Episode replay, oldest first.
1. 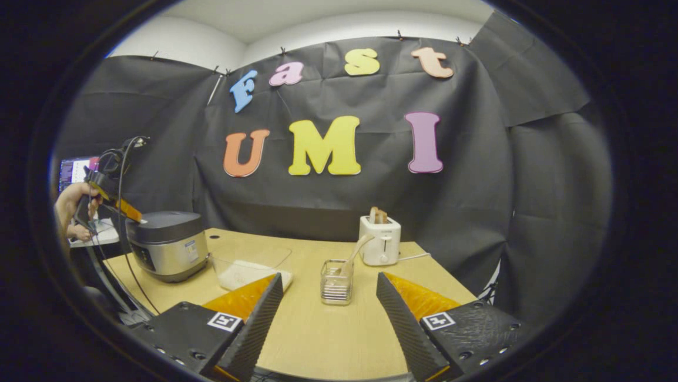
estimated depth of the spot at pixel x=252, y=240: 85.5 centimeters
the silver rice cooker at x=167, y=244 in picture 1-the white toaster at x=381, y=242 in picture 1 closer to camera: the silver rice cooker
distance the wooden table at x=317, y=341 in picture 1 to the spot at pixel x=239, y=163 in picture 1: 102.9 centimeters
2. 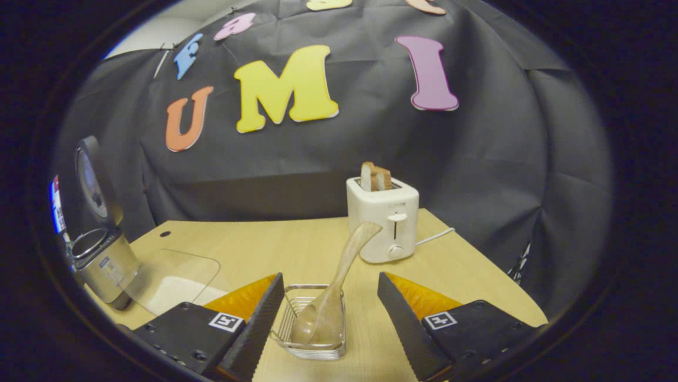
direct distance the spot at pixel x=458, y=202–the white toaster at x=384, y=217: 36.3 centimeters
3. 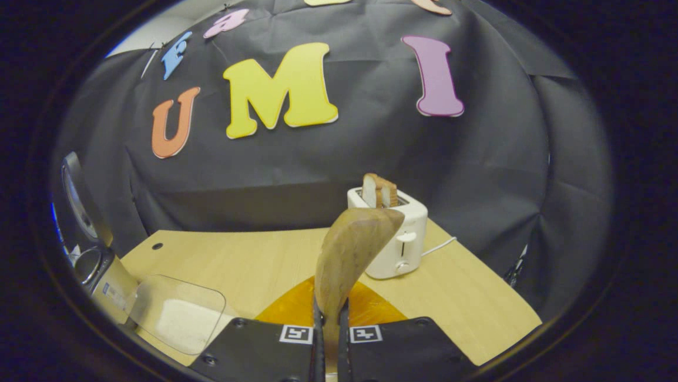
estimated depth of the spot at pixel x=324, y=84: 44.5 centimeters
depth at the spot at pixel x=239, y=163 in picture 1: 98.3 centimeters
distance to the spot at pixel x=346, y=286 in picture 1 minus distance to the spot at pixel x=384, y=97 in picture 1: -41.9 centimeters
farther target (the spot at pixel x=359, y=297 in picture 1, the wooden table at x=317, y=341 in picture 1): the spot at pixel x=359, y=297 in picture 1
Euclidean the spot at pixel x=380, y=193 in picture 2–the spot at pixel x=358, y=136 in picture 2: 23.5 centimeters
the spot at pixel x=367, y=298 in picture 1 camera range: 40.3 centimeters
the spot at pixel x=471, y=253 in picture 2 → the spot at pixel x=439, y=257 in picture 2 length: 8.6 centimeters
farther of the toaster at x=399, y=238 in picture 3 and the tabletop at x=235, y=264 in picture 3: the tabletop
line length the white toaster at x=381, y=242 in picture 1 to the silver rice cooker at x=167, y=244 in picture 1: 62.0 centimeters
